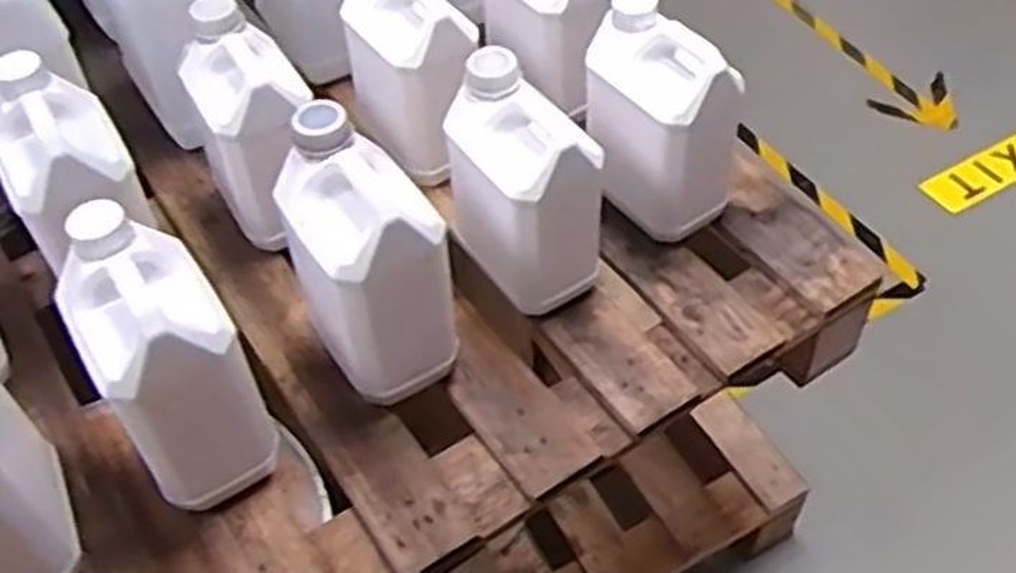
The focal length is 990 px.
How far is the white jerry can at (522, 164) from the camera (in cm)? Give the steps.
Endpoints: (507, 48), (535, 315)
True size ≈ 26.3 cm
Size in the image = sqrt((535 - 507)^2 + (315 - 48)^2) = 268 px
Depth = focal length * true size / size in the image = 990 * 26.3 / 268 = 97.2 cm
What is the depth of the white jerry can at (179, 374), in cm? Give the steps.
Endpoints: (79, 204), (243, 491)
True size ≈ 28.0 cm
Size in the image = sqrt((243 - 79)^2 + (491 - 204)^2) = 331 px
Depth = focal length * true size / size in the image = 990 * 28.0 / 331 = 83.7 cm
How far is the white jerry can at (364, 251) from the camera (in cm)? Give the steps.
Endpoints: (323, 99), (415, 394)
True size ≈ 28.1 cm
Size in the image = sqrt((415 - 323)^2 + (394 - 99)^2) = 309 px
Depth = focal length * true size / size in the image = 990 * 28.1 / 309 = 90.0 cm
